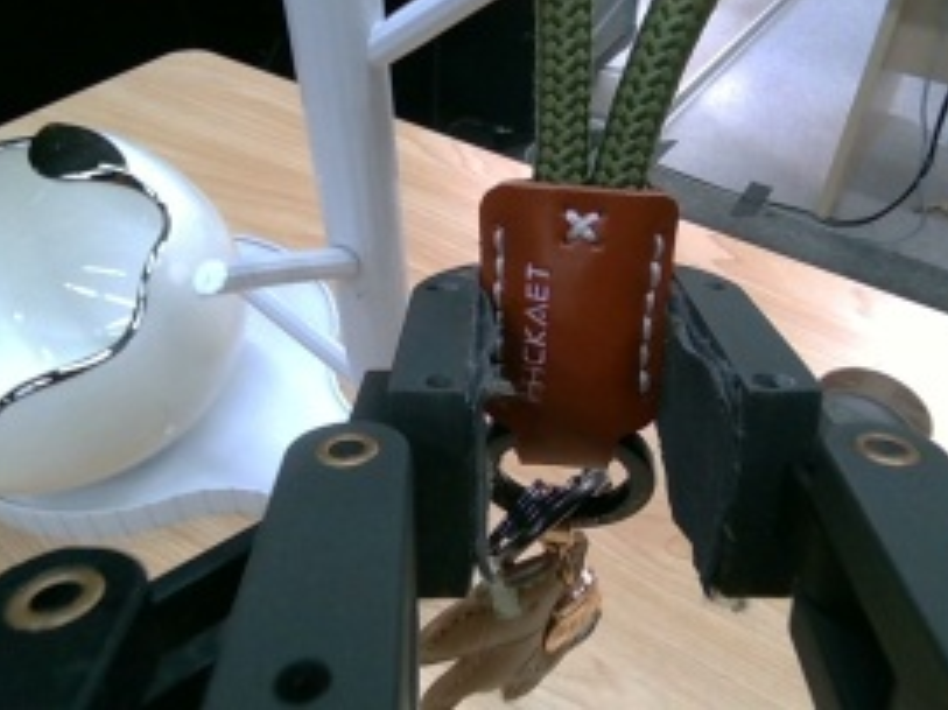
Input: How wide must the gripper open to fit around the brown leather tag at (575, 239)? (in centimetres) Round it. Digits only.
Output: 2
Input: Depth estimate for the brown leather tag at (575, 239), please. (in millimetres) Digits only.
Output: 91
